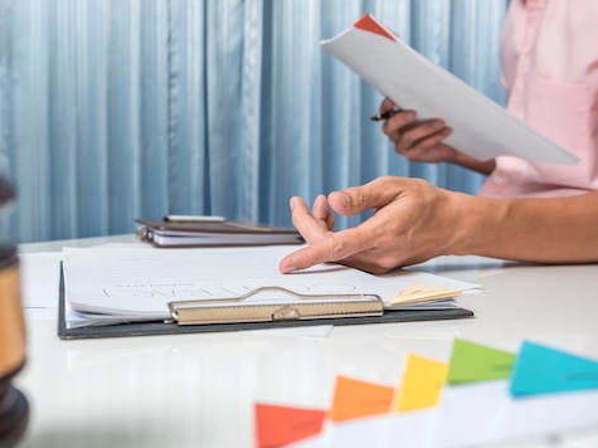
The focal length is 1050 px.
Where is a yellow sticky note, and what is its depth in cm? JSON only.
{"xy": [422, 295], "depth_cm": 61.6}
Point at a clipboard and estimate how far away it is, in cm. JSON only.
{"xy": [239, 324], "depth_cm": 57.4}
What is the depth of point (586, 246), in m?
0.811
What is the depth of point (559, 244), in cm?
80.3
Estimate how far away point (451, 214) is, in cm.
74.7
